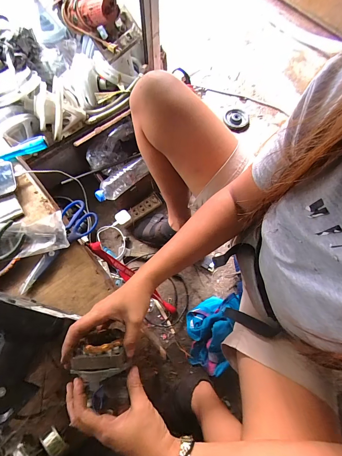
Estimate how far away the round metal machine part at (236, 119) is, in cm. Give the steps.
Edge pixels: (223, 120), (249, 120)
Real size across the line of sight ≈ 11.3 cm
Size in pixels = 249 - 223 = 26 px
Focal length ≈ 250 px
Distance = focal length · real size / size in pixels = 250 · 11.3 / 26 = 108.7 cm
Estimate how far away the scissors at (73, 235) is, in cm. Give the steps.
Edge pixels: (96, 214), (19, 291)
Real size across the line of sight ≈ 22.1 cm
Size in pixels = √((96 - 19)² + (291 - 214)²) = 109 px
Distance = focal length · real size / size in pixels = 250 · 22.1 / 109 = 50.7 cm
